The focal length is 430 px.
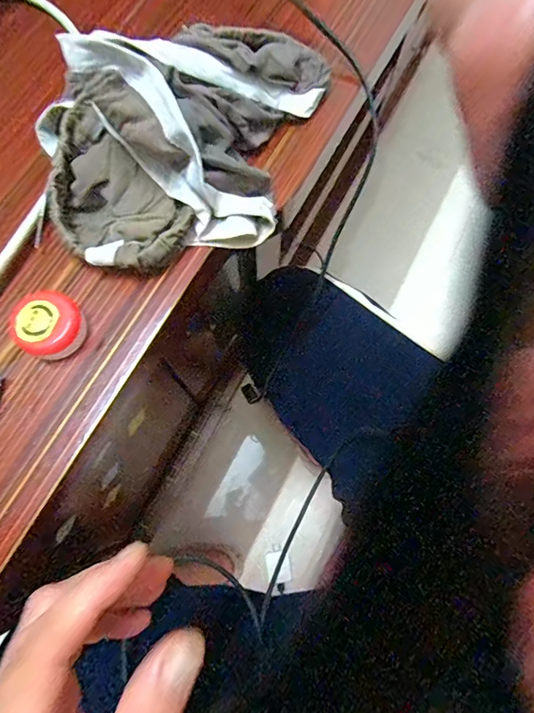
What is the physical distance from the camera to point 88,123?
28.8 cm

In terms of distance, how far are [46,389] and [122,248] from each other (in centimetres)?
10.1

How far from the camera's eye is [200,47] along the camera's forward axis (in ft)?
0.893

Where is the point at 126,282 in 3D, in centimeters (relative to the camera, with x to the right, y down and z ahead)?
(-9.6, -5.1, 29.2)

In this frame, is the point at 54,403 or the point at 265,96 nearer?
the point at 54,403

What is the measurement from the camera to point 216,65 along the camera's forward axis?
0.920 ft

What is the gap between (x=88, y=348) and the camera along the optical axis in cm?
27.6

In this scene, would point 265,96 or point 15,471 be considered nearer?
point 15,471

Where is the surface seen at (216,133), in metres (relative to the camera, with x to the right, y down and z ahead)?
(-0.033, -0.145, 0.278)

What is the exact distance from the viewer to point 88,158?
0.281 meters

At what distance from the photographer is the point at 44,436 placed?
0.259 metres

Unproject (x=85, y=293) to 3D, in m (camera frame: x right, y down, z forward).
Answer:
(-0.121, -0.042, 0.286)

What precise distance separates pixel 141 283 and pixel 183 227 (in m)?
0.049

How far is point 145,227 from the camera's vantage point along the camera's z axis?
281mm

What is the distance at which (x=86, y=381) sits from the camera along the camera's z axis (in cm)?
26.9

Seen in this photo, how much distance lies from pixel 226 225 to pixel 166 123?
0.069 meters

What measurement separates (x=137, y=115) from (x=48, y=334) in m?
0.139

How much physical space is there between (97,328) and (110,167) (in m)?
0.107

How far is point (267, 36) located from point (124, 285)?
0.212 m

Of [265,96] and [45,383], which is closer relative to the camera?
[45,383]

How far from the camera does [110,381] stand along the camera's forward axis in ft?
0.888
